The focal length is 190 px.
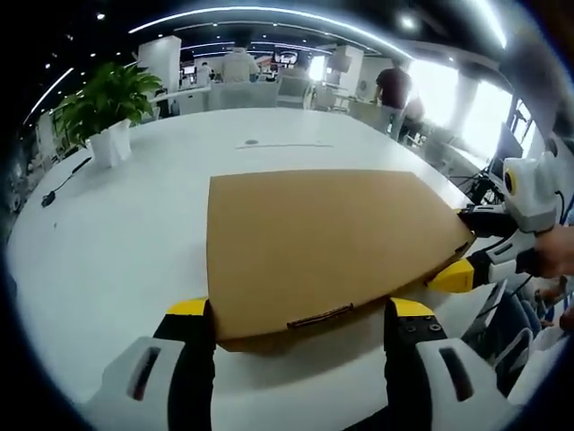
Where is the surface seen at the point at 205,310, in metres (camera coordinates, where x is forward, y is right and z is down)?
(0.086, -0.049, 0.050)

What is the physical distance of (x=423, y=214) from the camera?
0.579 ft

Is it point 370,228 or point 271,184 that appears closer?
point 370,228

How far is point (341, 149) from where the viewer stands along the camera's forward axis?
53.7 centimetres

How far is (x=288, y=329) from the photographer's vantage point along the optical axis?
8.8cm

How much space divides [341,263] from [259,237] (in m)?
0.058

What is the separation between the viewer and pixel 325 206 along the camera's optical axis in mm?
159

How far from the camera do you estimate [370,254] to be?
0.424 ft

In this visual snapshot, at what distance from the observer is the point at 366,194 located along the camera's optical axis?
0.182 m

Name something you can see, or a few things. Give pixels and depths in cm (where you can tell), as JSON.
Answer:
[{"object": "brown cardboard shoe box", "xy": [323, 242], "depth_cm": 13.2}, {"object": "dark cable", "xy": [48, 198]}]

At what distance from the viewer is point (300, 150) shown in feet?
1.600

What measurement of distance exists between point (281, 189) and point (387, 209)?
0.105 metres

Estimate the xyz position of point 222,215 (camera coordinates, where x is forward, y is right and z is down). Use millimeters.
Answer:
(138, -56, -2)

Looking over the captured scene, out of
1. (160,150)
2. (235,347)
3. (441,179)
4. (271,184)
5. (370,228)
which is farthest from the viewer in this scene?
(441,179)

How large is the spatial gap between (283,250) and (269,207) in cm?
4.1

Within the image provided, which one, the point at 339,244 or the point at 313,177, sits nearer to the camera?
the point at 339,244

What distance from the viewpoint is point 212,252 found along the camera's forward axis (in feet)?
0.379

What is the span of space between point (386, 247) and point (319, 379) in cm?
13.6
